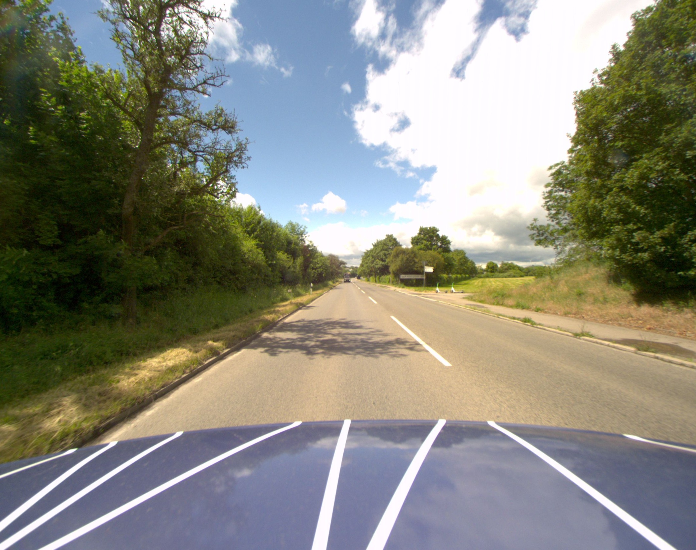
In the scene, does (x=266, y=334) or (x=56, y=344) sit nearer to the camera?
(x=56, y=344)

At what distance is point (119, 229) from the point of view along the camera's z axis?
752cm

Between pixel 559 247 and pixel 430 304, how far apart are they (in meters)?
8.85

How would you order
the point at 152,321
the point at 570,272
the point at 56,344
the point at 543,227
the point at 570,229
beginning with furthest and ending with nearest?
the point at 543,227 → the point at 570,229 → the point at 570,272 → the point at 152,321 → the point at 56,344

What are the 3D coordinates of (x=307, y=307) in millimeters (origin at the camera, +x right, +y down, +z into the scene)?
(-2408, 1920, 16584)

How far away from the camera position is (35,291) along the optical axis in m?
6.19

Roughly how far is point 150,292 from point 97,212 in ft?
13.6

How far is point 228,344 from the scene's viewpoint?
21.1ft

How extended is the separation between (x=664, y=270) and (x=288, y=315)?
13063 mm

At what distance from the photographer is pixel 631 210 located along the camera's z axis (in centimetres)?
847

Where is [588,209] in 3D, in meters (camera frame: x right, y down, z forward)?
(8.84, -2.38, 10.36)

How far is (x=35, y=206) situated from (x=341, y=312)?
10.4 m

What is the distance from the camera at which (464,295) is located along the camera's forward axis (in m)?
24.5

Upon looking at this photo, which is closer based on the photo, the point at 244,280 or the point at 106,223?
the point at 106,223

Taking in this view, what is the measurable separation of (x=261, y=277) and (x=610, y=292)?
779 inches

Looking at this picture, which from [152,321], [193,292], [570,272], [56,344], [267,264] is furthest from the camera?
[267,264]

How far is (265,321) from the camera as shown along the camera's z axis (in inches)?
404

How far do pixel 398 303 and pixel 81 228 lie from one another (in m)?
15.2

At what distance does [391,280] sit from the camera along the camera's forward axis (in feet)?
224

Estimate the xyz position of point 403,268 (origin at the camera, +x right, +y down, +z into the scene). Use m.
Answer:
(10.61, -1.18, 53.29)

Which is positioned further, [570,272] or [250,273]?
[250,273]

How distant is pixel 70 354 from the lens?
17.7 ft

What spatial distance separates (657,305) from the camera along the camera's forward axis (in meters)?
8.91
